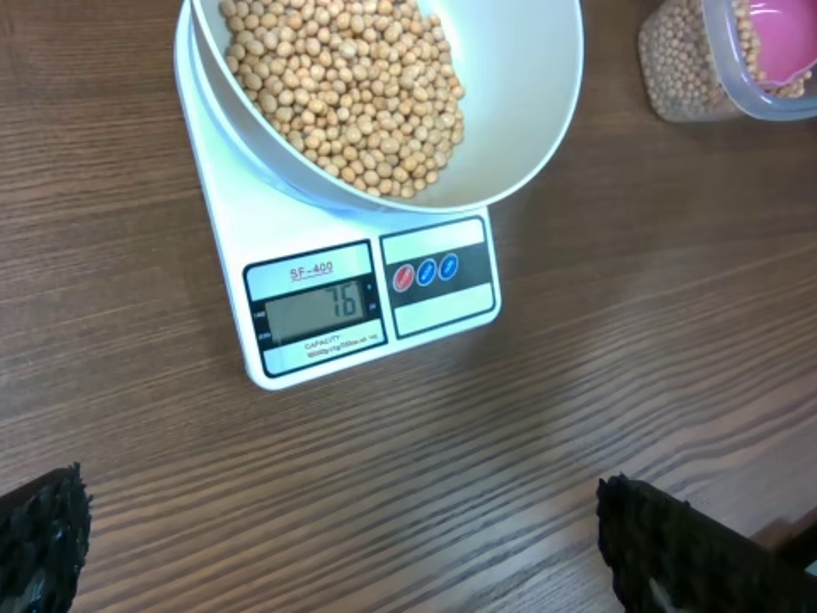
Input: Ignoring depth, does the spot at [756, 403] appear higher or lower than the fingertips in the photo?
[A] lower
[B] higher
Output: B
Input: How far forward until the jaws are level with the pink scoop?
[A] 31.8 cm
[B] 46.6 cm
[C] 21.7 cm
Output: A
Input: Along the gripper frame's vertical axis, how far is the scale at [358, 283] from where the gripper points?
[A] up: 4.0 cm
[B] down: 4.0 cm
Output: B
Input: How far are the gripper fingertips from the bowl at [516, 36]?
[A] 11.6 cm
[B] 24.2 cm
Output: B
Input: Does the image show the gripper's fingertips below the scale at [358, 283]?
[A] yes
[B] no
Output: A
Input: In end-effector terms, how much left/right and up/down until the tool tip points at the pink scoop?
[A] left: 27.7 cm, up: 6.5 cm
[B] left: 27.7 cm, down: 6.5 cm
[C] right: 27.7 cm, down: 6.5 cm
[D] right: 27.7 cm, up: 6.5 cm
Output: D
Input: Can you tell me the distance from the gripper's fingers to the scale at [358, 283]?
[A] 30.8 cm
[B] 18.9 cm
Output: B
